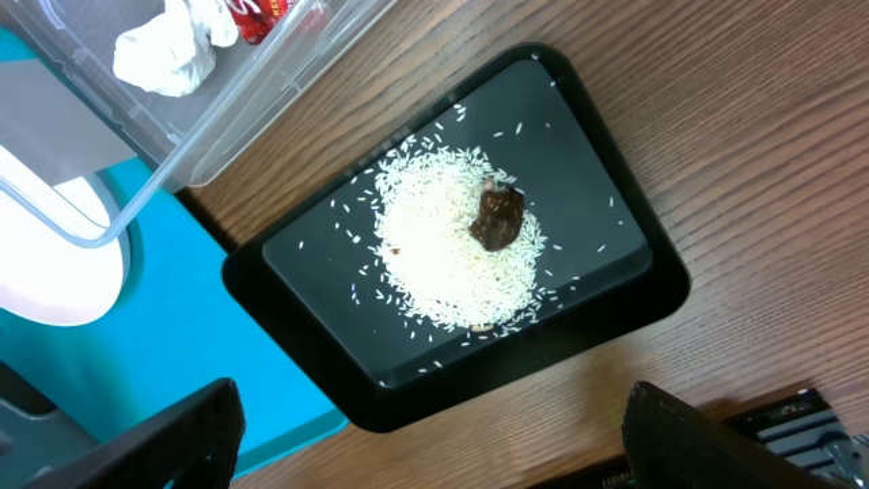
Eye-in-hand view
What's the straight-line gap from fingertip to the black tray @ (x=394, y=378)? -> About 30.1 cm
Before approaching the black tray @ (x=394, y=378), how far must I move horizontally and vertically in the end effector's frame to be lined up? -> 3.3 cm to the left; 19.5 cm down
